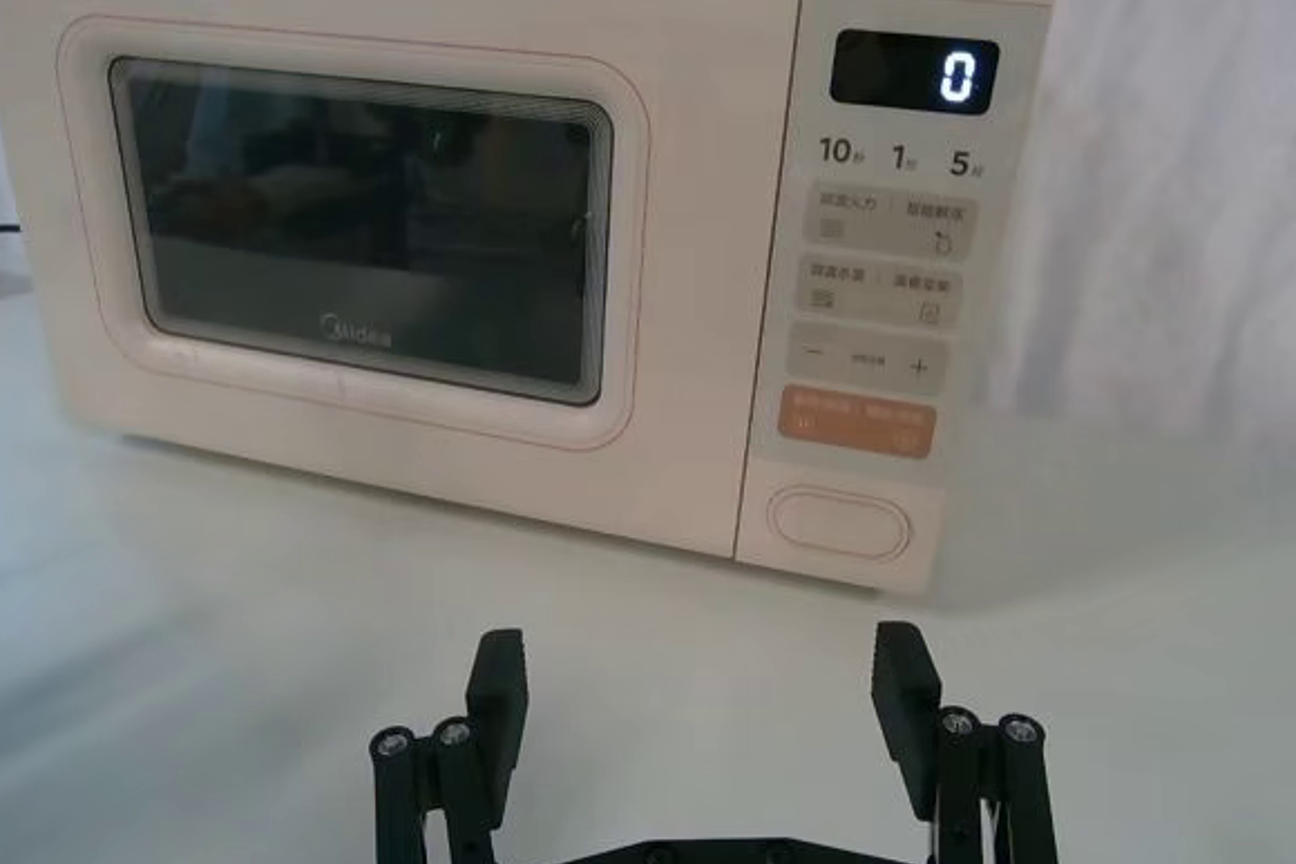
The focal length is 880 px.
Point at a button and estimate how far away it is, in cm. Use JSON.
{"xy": [825, 521], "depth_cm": 35.9}
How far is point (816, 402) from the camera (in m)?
0.341
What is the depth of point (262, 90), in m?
0.357
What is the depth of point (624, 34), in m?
0.310
